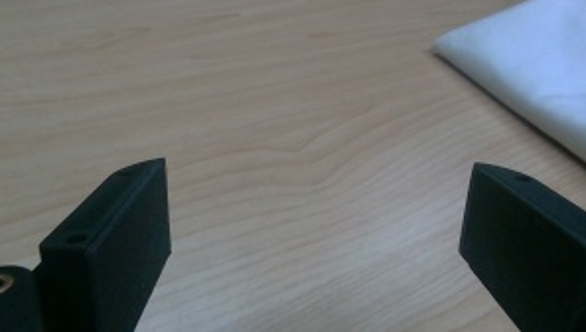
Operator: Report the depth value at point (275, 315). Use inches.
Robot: 6.3
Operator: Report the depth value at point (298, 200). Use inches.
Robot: 7.9
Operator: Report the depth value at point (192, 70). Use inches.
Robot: 10.8
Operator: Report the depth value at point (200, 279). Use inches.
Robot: 6.6
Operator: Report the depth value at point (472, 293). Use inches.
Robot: 6.9
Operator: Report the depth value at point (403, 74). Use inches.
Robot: 11.4
